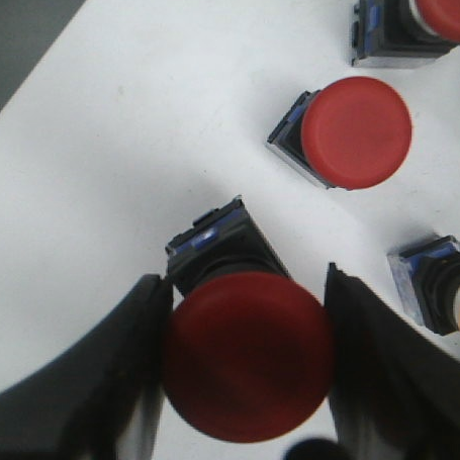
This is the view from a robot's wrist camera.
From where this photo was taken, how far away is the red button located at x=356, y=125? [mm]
170
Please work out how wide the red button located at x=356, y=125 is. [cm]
3.8
